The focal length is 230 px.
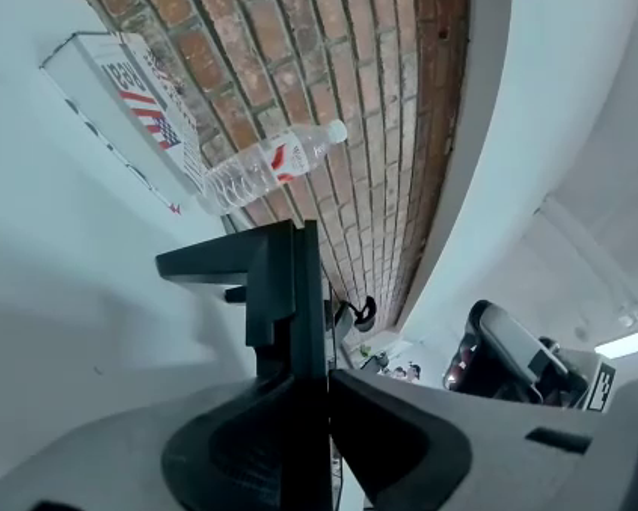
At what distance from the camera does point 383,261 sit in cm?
115.3

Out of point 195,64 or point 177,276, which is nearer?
point 177,276

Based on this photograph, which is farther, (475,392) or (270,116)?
(270,116)

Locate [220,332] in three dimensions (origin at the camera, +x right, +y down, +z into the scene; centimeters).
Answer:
(-7.9, 6.2, 16.8)

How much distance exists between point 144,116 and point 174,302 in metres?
0.145

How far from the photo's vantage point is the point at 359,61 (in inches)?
14.87

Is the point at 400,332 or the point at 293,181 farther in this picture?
the point at 400,332

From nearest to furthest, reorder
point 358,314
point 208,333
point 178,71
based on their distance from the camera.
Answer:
point 208,333
point 178,71
point 358,314

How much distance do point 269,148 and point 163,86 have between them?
170mm

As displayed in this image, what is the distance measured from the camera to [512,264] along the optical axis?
1.631 m

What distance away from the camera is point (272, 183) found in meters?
0.297

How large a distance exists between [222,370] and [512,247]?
2245 millimetres

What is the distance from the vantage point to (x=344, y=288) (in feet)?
3.891

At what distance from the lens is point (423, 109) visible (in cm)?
53.4

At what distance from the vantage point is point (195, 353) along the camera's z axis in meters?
0.124

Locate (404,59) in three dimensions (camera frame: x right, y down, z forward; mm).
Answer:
(197, -439, 406)

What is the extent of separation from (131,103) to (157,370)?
182mm

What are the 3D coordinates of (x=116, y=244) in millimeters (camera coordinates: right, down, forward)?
(-112, -6, 100)

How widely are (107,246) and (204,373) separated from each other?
9.3 centimetres

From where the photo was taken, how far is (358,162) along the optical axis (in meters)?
0.588

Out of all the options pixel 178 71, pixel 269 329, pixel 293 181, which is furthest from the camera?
pixel 293 181

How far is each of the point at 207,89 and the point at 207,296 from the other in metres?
0.352

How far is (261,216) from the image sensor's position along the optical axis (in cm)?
57.8
